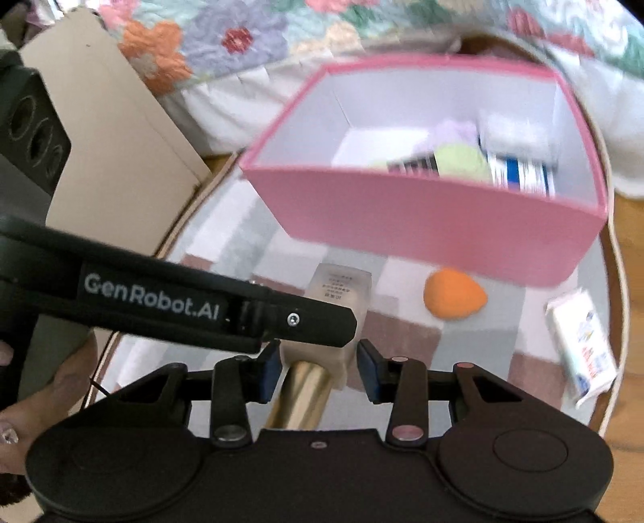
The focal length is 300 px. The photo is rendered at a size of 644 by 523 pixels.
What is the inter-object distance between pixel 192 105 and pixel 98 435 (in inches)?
19.85

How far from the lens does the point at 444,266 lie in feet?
0.803

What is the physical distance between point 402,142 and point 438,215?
0.647 ft

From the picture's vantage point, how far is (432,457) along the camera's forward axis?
0.049m

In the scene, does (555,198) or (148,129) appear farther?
(148,129)

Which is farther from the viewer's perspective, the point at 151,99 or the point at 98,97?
the point at 151,99

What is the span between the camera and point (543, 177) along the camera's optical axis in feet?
0.753

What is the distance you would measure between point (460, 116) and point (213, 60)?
13.97 inches

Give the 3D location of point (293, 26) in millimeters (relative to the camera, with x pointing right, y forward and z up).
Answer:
(-35, 308, 354)

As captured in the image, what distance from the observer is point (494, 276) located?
0.730 ft

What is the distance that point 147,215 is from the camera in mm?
380

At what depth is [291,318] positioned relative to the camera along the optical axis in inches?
3.49

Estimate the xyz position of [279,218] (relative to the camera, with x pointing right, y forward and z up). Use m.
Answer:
(-0.039, 0.289, 0.059)

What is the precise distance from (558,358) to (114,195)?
0.521 m

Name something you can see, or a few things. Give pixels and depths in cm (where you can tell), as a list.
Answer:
- bottle (342,286): 15.4 cm
- gold cap (302,398): 11.3 cm
- pink box (423,217): 19.8 cm
- cardboard box (113,141): 29.9 cm
- orange sponge (455,298): 20.2 cm
- white packet (584,346)

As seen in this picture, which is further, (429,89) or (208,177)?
(208,177)

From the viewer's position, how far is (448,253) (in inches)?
8.85

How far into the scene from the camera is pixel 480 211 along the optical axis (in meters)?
0.165
